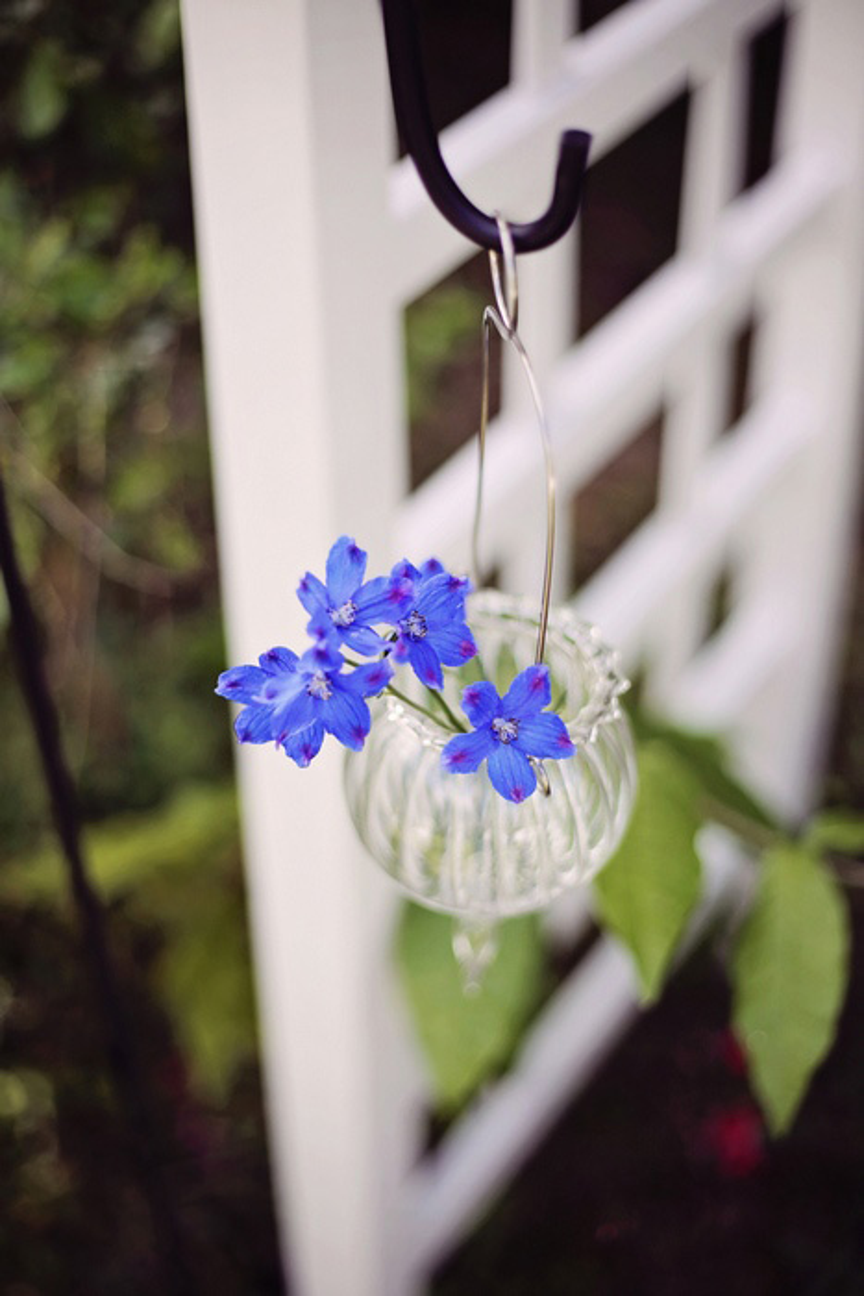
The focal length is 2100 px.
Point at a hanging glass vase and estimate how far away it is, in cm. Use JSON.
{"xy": [463, 808], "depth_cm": 61.8}
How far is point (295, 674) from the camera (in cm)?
51.0
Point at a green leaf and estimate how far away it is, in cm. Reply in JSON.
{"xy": [789, 976], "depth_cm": 80.5}
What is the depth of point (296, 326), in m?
0.69
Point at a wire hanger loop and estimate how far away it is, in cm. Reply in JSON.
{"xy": [543, 423], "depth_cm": 54.8}
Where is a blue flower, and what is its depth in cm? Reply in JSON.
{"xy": [304, 698], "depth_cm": 50.9}
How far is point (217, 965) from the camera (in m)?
1.12
